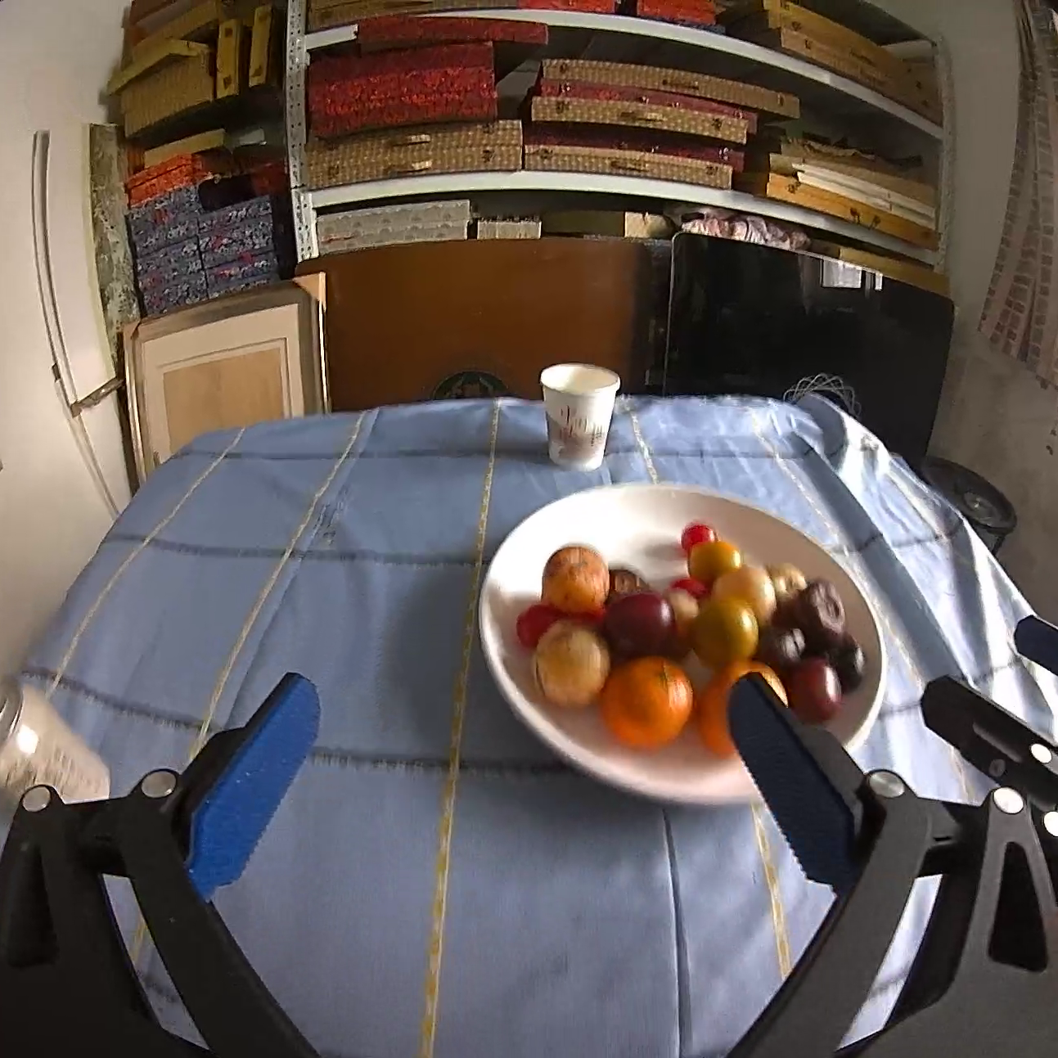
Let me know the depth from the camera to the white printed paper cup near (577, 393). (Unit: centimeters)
43.0 cm.

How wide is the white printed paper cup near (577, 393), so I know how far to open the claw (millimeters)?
62 mm.

